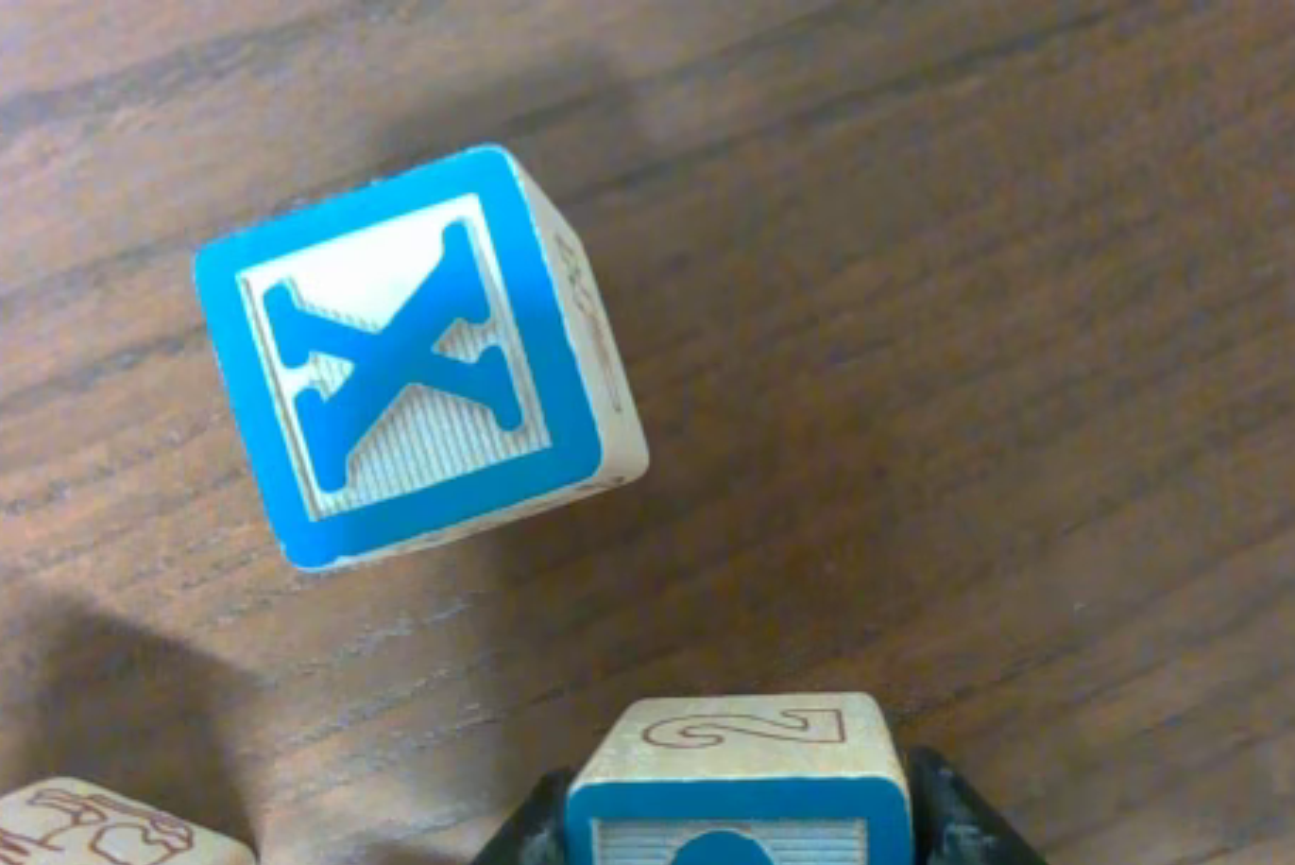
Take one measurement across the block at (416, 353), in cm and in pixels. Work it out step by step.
Actual size: about 3.1 cm
Endpoints: (363, 189), (475, 531)
Size in pixels = sqrt((475 - 363)^2 + (531 - 189)^2) = 360 px
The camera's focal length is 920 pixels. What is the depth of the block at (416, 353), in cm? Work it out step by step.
Depth = focal length * actual size / size in pixels = 920 * 3.1 / 360 = 7.9 cm
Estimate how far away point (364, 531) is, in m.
0.08
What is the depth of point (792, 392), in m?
0.11
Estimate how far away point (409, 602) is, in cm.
11.2
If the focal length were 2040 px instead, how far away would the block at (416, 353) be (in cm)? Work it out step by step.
Depth = focal length * actual size / size in pixels = 2040 * 3.1 / 360 = 17.6 cm
